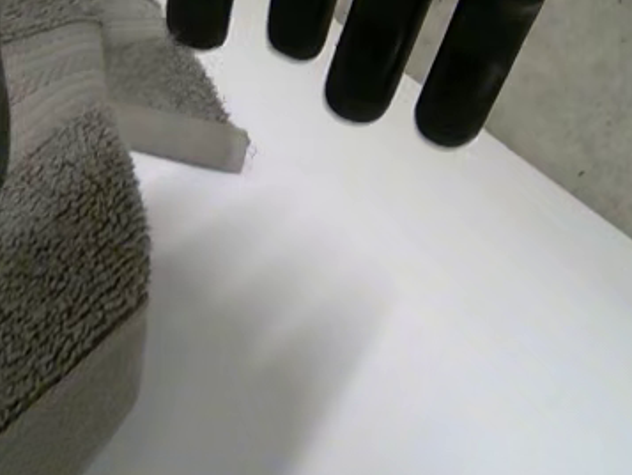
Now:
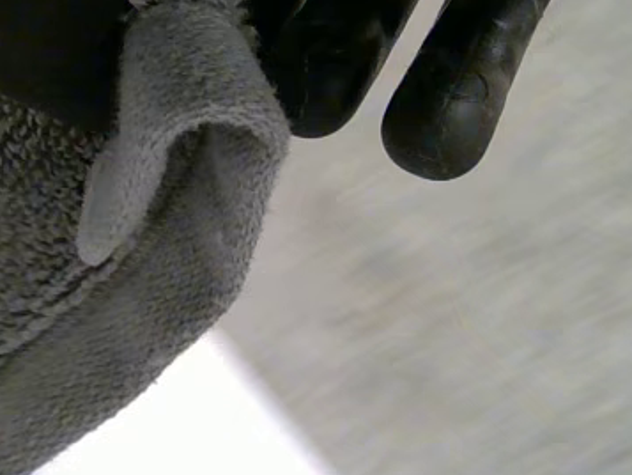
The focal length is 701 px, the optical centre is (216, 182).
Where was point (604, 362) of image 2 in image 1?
out of view
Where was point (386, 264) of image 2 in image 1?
out of view
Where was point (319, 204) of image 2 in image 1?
out of view
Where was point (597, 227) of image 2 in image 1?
out of view
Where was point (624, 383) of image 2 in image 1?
out of view
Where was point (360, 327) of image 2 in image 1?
out of view
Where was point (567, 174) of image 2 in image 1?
out of view
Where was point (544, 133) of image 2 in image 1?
out of view
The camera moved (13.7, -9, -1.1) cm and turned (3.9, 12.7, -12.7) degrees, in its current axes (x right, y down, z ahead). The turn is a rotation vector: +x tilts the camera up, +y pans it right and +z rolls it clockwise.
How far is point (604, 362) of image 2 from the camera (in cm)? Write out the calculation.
Match in image 1: out of view, so can't triangulate
Estimated depth ≈ 52.9 cm
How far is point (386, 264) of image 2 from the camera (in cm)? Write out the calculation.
Match in image 1: out of view, so can't triangulate
Estimated depth ≈ 57.4 cm
